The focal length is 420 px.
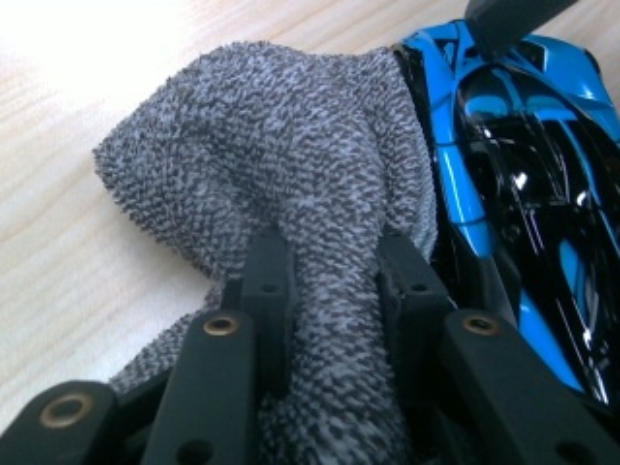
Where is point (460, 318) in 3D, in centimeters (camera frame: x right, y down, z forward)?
(2.4, 1.4, 6.8)

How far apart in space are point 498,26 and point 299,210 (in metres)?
0.096

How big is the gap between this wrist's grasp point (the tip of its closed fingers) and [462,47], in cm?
8.9

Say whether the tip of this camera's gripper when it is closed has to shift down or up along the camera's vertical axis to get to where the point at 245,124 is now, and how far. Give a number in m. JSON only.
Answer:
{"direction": "up", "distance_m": 0.030}

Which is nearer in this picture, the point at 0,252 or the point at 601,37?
the point at 0,252

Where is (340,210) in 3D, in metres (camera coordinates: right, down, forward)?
(0.006, -0.004, 0.082)

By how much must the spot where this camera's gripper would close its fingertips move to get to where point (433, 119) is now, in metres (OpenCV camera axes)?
(0.032, -0.041, 0.011)

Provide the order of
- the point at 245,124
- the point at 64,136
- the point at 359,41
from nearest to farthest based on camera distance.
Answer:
the point at 245,124, the point at 64,136, the point at 359,41

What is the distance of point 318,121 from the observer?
87mm

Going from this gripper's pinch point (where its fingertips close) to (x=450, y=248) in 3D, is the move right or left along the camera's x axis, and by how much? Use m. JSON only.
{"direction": "right", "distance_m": 0.032}

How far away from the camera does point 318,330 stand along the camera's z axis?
73mm

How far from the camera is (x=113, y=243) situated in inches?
4.76

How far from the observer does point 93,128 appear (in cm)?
13.6

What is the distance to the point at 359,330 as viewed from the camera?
7.3 centimetres

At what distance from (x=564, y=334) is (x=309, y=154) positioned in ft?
0.230

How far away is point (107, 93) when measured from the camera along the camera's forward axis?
143 mm

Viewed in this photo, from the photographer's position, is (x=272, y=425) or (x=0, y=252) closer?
(x=272, y=425)

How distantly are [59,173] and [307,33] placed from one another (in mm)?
107

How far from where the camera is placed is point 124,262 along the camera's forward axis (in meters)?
0.119

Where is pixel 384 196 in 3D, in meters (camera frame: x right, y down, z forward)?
(0.016, -0.008, 0.090)

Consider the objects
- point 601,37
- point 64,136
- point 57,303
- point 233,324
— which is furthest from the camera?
point 601,37

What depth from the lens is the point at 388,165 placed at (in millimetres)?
98

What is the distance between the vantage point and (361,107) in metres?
0.102

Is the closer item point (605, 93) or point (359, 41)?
point (605, 93)

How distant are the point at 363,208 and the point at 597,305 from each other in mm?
61

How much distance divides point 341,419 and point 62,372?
80mm
